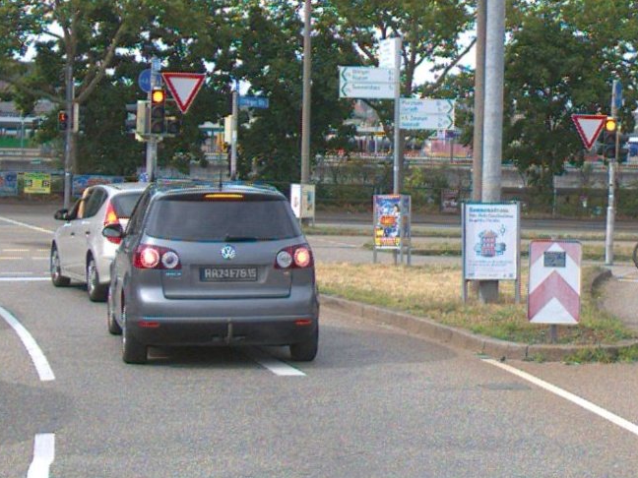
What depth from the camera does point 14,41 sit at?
1994 inches

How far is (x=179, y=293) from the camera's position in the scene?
13.6 m

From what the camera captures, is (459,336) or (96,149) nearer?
(459,336)

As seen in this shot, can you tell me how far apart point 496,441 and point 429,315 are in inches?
289

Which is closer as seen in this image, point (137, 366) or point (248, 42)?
point (137, 366)

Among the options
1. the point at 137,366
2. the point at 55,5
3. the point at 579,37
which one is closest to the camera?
the point at 137,366

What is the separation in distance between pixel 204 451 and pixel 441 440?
5.31 ft

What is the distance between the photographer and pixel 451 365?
14.3 metres

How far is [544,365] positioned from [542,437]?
169 inches

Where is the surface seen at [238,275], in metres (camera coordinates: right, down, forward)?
(-0.69, 0.30, 13.79)

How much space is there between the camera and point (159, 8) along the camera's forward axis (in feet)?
165

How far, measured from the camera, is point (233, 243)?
13773mm

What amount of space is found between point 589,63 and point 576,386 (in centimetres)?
4613

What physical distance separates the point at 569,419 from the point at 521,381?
2117 millimetres

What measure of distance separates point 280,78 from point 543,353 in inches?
1552

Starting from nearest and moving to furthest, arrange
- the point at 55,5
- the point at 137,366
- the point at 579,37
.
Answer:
the point at 137,366 → the point at 55,5 → the point at 579,37

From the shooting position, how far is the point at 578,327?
1523 cm

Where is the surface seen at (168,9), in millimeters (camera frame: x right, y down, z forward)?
(-4714, -6905, 50202)

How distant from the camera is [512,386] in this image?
1281 cm

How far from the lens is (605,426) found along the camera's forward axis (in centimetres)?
1080

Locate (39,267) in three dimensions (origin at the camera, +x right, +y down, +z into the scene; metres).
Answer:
(-4.92, 0.48, 28.41)

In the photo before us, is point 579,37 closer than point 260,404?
No

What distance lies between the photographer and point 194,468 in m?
9.42
